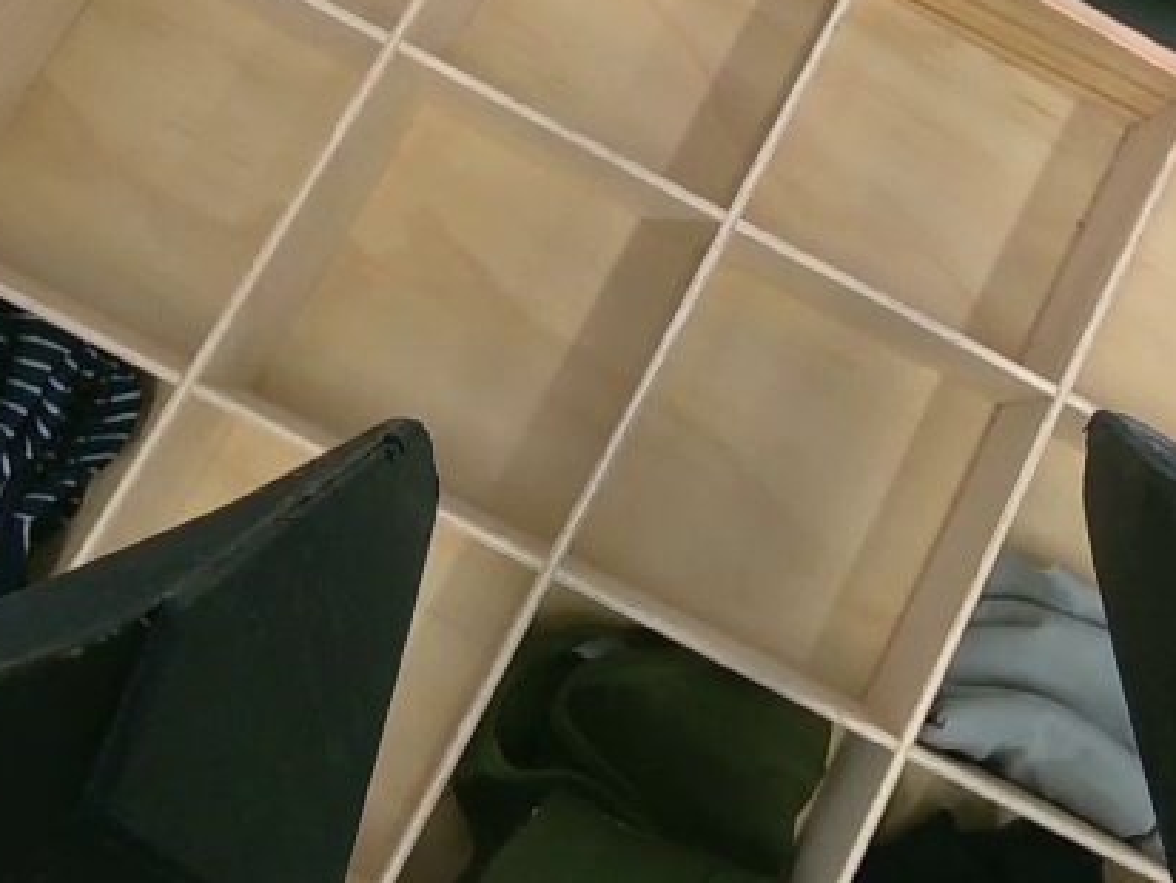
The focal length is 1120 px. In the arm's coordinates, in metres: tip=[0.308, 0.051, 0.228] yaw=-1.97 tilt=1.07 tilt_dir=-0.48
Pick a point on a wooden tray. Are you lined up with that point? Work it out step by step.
Wooden tray: pixel (400, 58)
Going straight down, the gripper lands at: (663, 488)
Offset right in the picture ≈ -0.081 m
Offset up in the picture ≈ 0.122 m
Picture right, in the arm's axes = (cos(yaw), sin(yaw)) = (cos(-1.97), sin(-1.97)) = (-0.389, -0.921)
Picture up, in the arm's axes = (-sin(yaw), cos(yaw)) = (0.921, -0.389)
Move = offset right × picture right + offset up × picture up = -0.081 × (-0.389, -0.921) + 0.122 × (0.921, -0.389) = (0.144, 0.027) m
Target = tip + move = (0.308, 0.051) + (0.144, 0.027) = (0.452, 0.078) m
Distance to move = √(0.144² + 0.027²) = 0.147 m
Lined up (within 0.02 m)? 0.147 ≥ 0.02, so no
